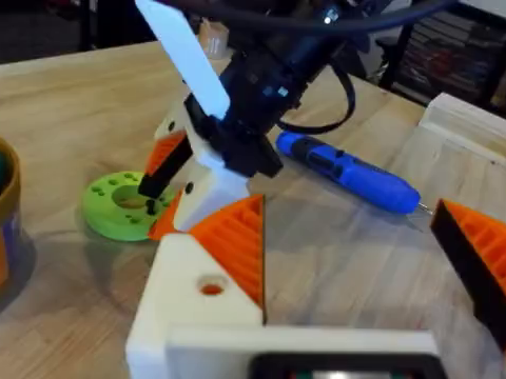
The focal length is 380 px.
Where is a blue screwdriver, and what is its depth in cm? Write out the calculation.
Location: (364, 179)
Edges: (346, 189), (360, 160)
Size in pixels = √((360 - 346)² + (189 - 160)²) = 32 px
True size ≈ 4.3 cm
Distance from the camera = focal length · true size / size in pixels = 380 · 4.3 / 32 = 51.1 cm
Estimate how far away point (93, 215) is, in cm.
35.0
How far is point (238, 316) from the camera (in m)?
0.098
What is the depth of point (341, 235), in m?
0.442
